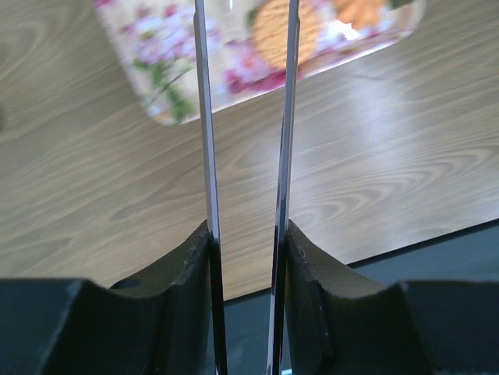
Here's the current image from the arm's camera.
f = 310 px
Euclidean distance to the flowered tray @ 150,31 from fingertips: 176 millimetres
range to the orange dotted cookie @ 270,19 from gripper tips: 154 millimetres
